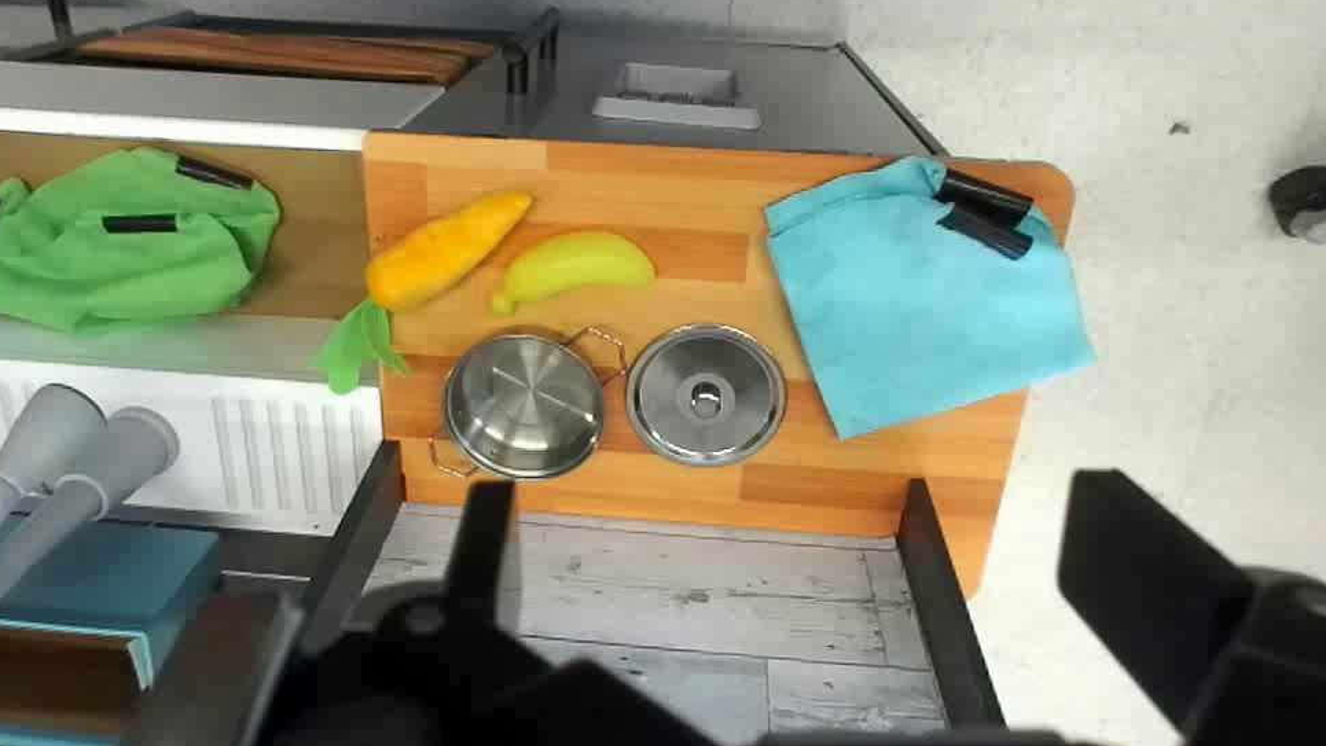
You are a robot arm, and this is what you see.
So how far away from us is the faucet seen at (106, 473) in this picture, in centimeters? It's about 59.4 cm away.
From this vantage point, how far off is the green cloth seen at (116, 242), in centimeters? About 66.9 cm.
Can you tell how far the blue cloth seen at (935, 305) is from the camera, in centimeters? Somewhere near 55.7 cm.
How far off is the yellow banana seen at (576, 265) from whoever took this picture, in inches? 22.1 in or so.
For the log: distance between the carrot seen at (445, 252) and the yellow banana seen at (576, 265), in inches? Somewhere around 2.8 in.
